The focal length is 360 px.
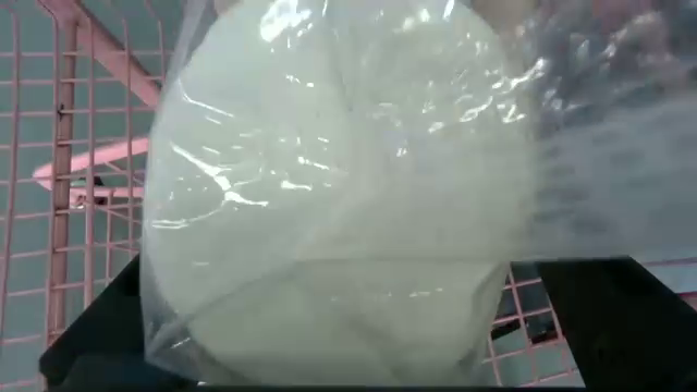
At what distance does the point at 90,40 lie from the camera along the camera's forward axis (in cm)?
31.5

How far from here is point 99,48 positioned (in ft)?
1.067
